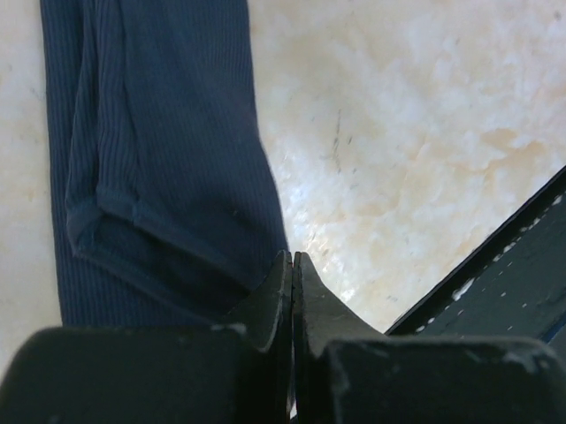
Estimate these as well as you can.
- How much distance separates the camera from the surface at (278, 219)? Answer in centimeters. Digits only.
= 17.1
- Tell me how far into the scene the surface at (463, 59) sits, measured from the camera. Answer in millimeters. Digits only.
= 225
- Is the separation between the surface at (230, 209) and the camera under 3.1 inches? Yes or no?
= No.
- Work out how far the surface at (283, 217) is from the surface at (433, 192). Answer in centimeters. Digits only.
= 9.0
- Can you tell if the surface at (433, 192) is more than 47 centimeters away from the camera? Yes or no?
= No.
